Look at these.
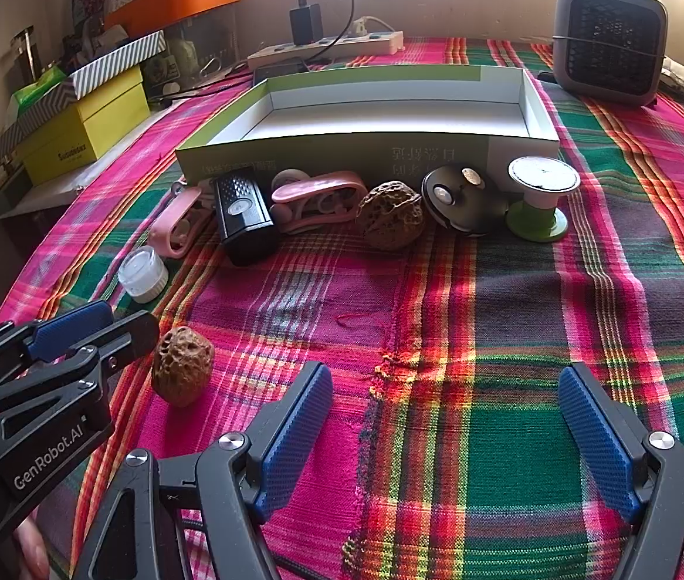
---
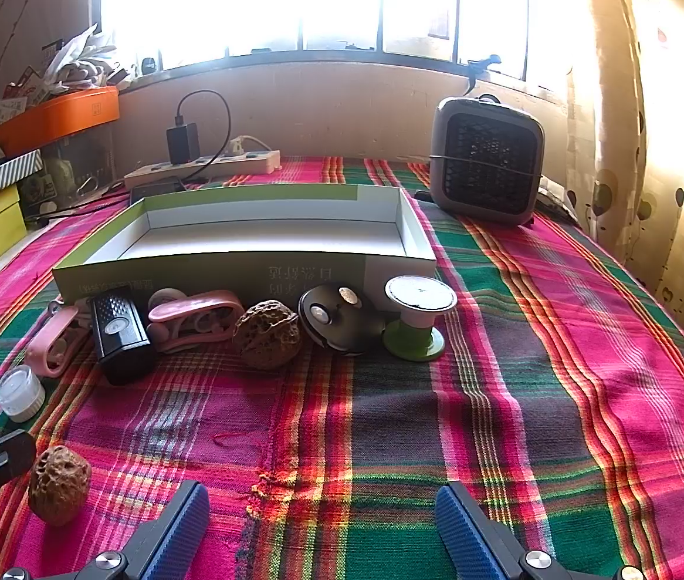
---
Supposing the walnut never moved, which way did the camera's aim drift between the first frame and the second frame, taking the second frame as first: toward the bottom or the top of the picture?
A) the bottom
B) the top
A)
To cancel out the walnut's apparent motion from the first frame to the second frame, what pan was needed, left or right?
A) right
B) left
B)
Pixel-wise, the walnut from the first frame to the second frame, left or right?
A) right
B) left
B)
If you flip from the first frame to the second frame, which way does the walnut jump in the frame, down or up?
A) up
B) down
B)
